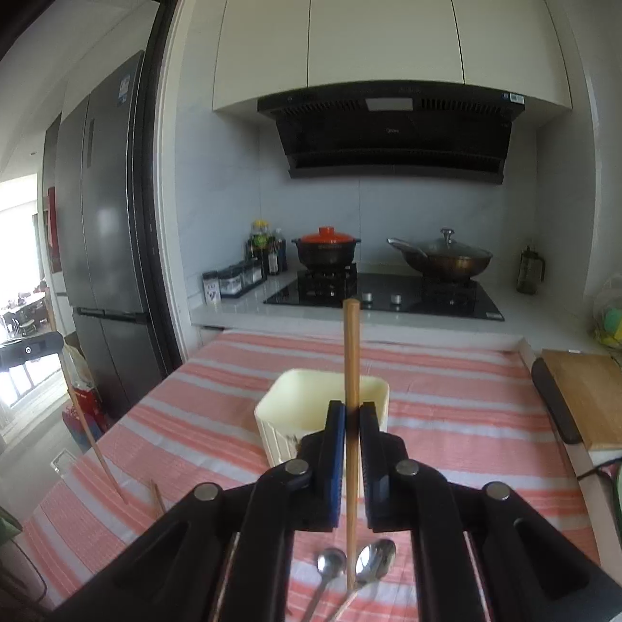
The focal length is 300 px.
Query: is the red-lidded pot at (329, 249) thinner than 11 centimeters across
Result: No.
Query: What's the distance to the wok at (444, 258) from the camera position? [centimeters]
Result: Around 84.1 centimeters.
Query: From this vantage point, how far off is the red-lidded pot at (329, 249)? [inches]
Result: Around 38.7 inches.
